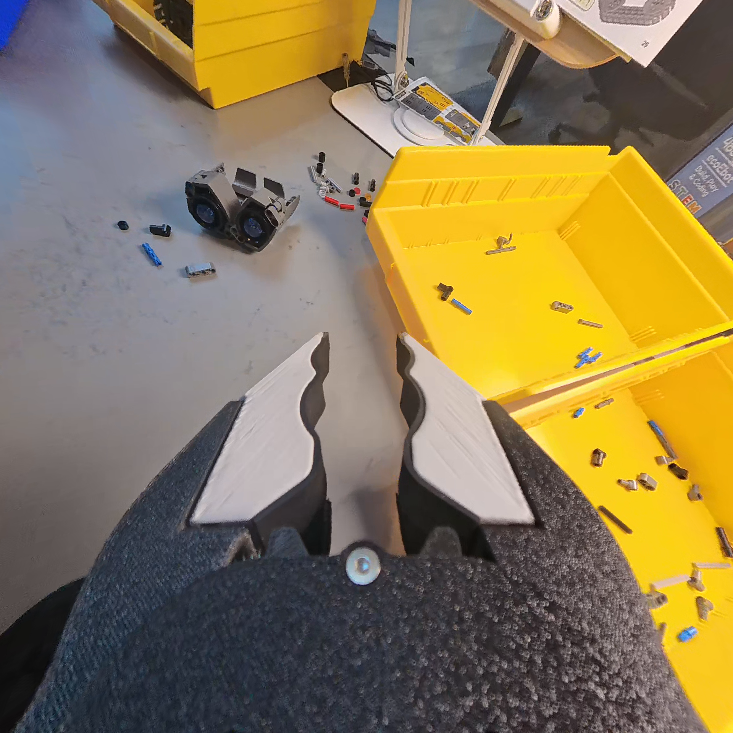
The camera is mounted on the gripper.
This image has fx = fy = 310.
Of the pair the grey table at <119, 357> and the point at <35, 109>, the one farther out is the point at <35, 109>.
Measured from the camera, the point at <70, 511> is 0.19 meters away.
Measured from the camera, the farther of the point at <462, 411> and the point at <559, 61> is the point at <559, 61>.
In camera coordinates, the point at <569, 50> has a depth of 0.27 meters.
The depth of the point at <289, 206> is 0.29 meters.
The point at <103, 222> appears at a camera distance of 0.28 meters.
